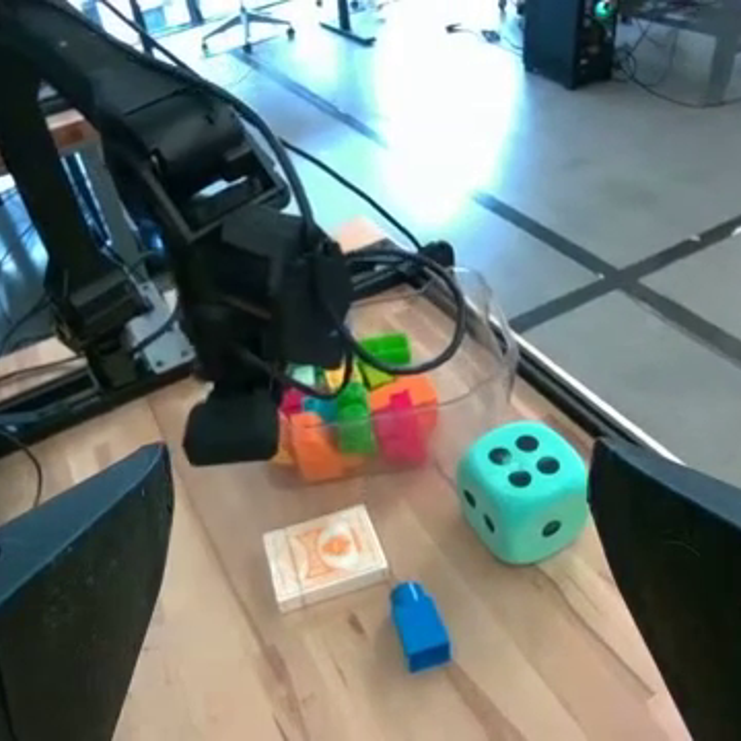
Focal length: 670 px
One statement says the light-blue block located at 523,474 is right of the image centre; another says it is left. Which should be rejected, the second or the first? the second
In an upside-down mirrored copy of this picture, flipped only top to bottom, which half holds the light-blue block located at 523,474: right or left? right
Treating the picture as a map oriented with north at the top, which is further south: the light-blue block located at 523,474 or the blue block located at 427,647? the blue block
